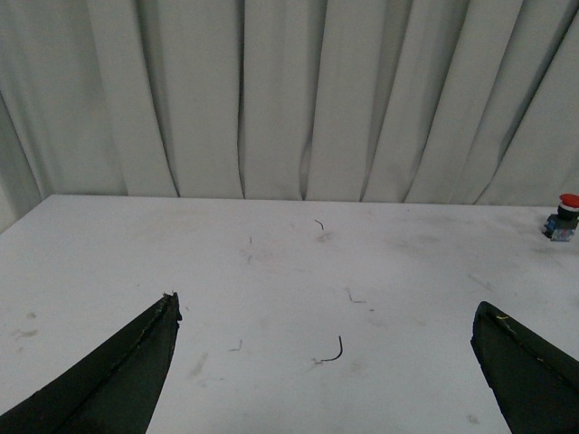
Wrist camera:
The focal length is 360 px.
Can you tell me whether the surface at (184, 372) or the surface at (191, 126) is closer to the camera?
The surface at (184, 372).
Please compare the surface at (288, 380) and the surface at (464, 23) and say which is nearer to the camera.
The surface at (288, 380).
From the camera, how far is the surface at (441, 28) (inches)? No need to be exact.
20 inches.
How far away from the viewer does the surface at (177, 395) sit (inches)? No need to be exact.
14 inches.
